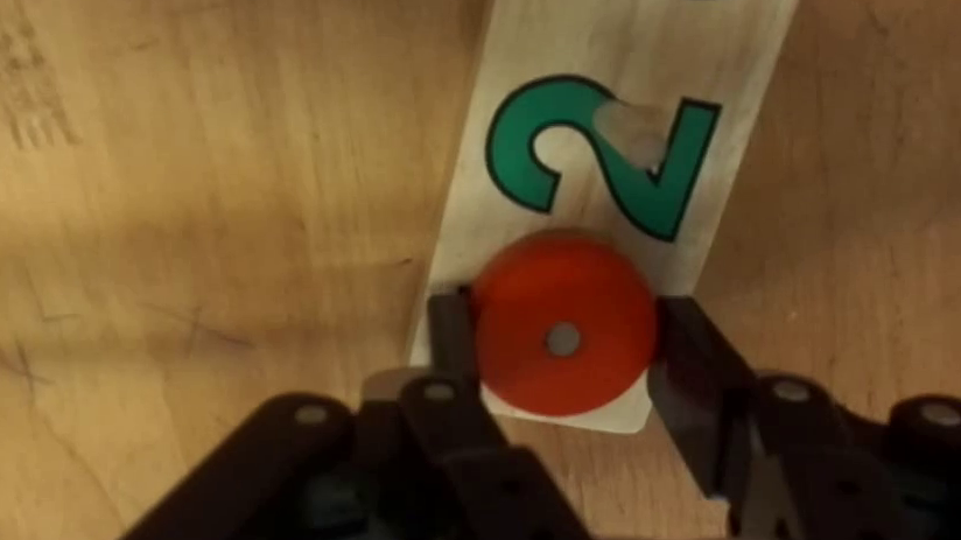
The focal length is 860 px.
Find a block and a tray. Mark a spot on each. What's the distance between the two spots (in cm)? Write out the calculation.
Block: at (565, 317), depth: about 16.1 cm
Tray: at (628, 37), depth: about 16.1 cm
Offset across the image: about 5.4 cm
Depth offset = 16.1 - 16.1 = 0.0 cm
Distance = sqrt(offset across the image^2 + depth offset^2) = sqrt(5.4^2 + 0.0^2) = 5.4 cm
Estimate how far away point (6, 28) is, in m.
0.160
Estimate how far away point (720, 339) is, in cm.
14.4
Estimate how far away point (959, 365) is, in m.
0.194
